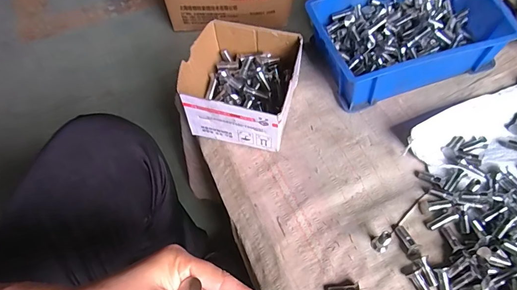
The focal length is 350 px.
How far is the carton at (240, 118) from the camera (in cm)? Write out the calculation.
Endpoints: (247, 24), (223, 141)
True size: about 16.7 cm
Size in the image = sqrt((247 - 223)^2 + (141 - 24)^2) = 119 px
Depth = focal length * true size / size in the image = 350 * 16.7 / 119 = 49.1 cm
